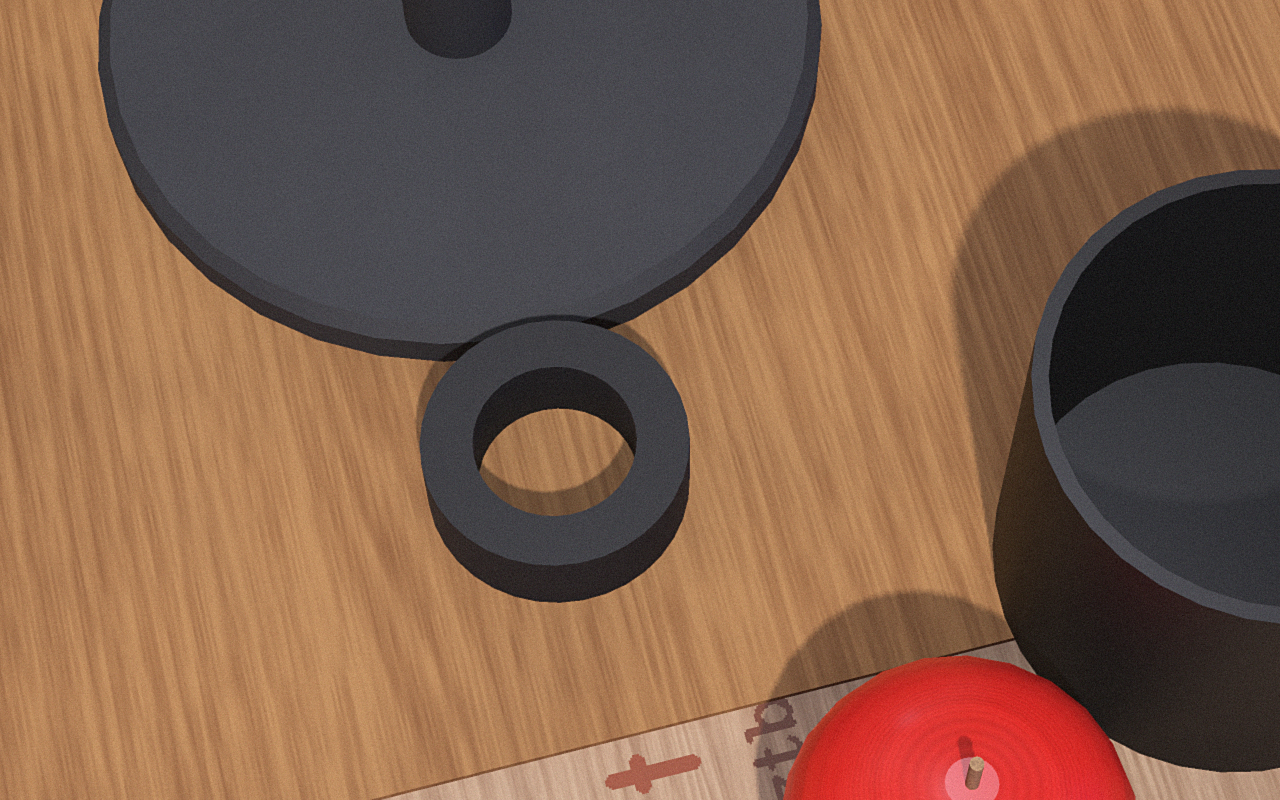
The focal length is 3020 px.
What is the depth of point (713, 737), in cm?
58.1
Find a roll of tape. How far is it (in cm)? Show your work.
Pixel: (526, 387)
Endpoints: (541, 322), (571, 601)
Apparent span = sqrt((571 - 541)^2 + (601 - 322)^2) = 281 px
Real span: about 5.5 cm
Distance from the camera = focal length * real span / apparent span = 3020 * 5.5 / 281 = 59.1 cm
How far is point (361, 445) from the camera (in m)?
0.608
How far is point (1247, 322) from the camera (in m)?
0.591
